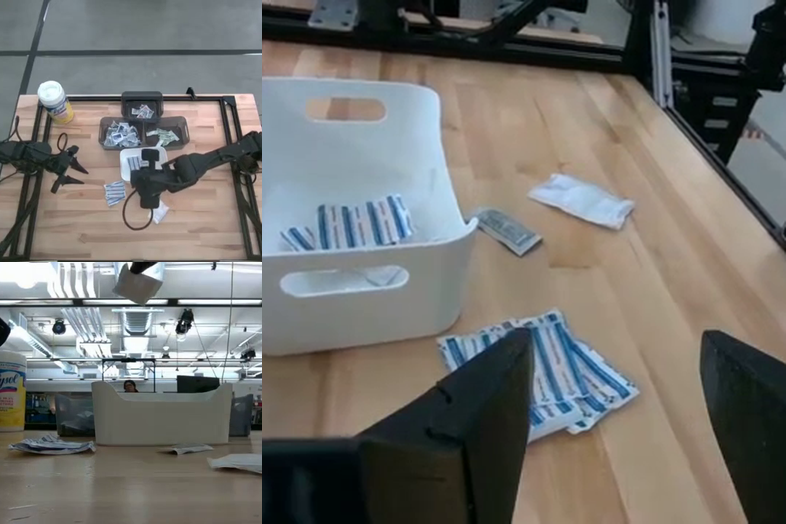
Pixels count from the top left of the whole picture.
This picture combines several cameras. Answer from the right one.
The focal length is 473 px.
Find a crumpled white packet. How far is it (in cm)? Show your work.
Position in the image: (581, 199)
Endpoints: (541, 183), (626, 217)
Size in pixels = √((626 − 541)² + (217 − 183)²) = 92 px
True size ≈ 8.6 cm
Distance = focal length × true size / size in pixels = 473 × 8.6 / 92 = 44.2 cm
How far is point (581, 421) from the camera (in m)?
0.263
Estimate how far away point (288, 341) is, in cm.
25.3
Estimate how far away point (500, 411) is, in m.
0.076
